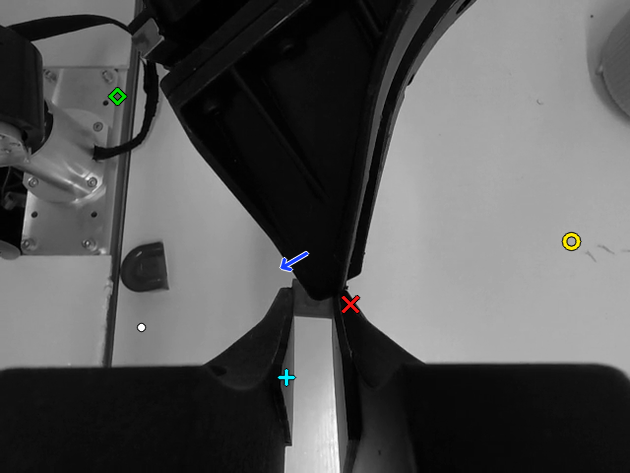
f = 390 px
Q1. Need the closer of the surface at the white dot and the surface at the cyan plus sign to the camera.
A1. surface at the cyan plus sign

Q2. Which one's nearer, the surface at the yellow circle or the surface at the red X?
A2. surface at the red X

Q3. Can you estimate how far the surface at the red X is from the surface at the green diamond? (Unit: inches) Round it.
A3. 16

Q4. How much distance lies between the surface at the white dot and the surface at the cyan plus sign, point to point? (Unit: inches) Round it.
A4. 13

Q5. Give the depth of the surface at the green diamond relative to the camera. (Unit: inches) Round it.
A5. 16

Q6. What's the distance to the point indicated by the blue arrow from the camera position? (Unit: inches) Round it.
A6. 15

